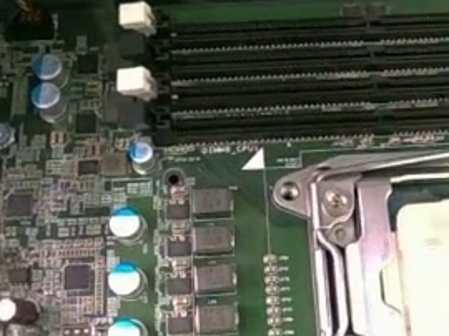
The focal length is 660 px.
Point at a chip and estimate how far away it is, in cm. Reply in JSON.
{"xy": [213, 278], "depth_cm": 17.0}
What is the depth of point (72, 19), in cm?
20.2
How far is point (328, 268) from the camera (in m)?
0.176
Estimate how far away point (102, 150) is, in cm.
18.8
